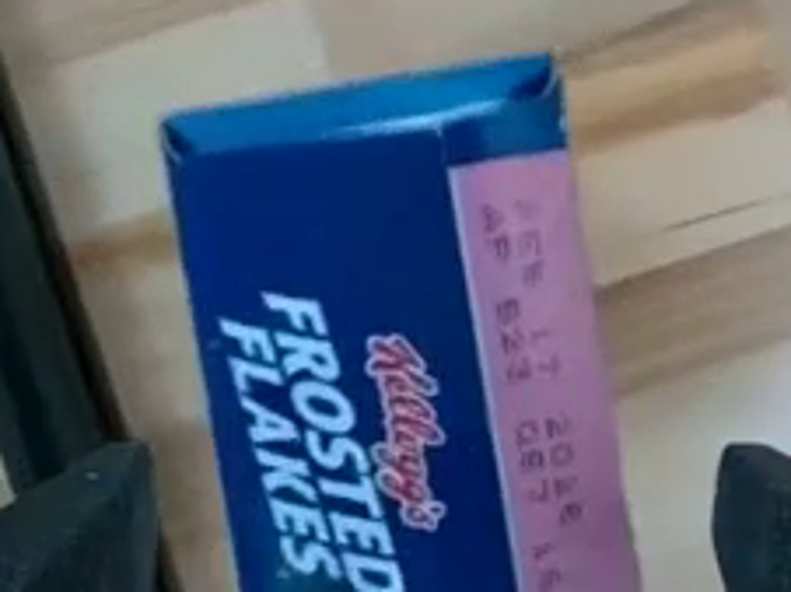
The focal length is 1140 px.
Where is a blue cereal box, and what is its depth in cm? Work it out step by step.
Position in the image: (376, 194)
Edges: (221, 470), (611, 406)
Size in the image = √((611 − 221)² + (470 − 406)²) = 395 px
Real size ≈ 3.9 cm
Depth = focal length × real size ÷ size in the image = 1140 × 3.9 ÷ 395 = 11.3 cm
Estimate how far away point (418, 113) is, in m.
0.106
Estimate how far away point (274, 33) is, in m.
0.233
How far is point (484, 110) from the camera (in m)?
0.105
